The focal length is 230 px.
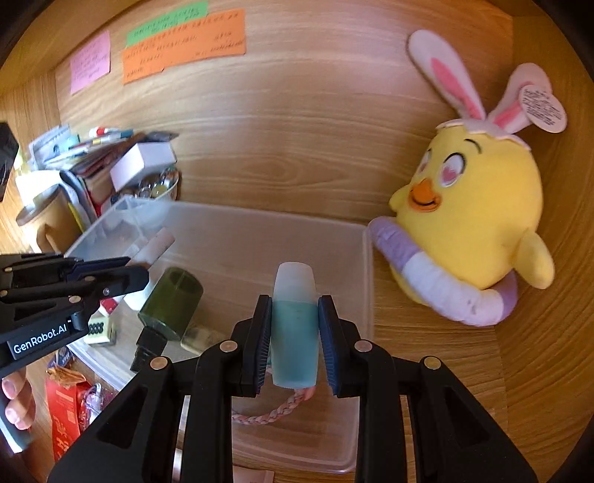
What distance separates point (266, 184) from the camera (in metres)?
0.295

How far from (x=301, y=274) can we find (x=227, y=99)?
23.1cm

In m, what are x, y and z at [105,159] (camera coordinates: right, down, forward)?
(-0.256, -0.120, 0.219)

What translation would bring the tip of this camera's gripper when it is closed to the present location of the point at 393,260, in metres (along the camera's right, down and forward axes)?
(0.072, -0.027, 0.026)

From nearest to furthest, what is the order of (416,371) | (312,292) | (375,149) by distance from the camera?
(416,371), (312,292), (375,149)

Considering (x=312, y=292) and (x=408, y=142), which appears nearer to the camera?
(x=312, y=292)

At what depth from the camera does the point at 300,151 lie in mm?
258

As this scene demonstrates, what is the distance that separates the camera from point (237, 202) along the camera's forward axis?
321 mm

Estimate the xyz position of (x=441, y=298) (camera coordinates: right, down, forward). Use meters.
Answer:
(0.096, 0.033, 0.124)

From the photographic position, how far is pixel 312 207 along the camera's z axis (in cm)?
30.6

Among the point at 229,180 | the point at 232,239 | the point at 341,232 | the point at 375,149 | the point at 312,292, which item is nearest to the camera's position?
the point at 312,292

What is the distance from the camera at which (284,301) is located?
4.54 inches

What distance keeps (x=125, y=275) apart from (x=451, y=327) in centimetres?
27.9

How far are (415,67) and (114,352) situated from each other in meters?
0.413

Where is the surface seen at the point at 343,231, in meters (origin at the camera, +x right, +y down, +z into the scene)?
(0.039, -0.012, 0.175)

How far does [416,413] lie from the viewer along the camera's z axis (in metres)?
0.051

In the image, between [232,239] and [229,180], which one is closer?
[232,239]

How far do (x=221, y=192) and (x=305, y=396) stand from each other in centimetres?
27.9

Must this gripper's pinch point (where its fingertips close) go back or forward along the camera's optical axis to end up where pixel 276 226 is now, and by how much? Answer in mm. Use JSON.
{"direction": "forward", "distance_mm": 57}

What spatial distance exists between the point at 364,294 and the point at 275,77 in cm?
23.5

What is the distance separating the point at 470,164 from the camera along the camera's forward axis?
117 mm

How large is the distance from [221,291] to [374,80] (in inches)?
10.63

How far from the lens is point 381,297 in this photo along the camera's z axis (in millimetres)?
210

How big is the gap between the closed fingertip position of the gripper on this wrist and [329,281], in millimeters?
92

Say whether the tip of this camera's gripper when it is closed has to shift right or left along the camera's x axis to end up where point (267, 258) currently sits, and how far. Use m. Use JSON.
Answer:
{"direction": "left", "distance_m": 0.025}

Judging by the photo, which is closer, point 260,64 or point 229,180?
point 260,64

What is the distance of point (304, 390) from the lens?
13.5 cm
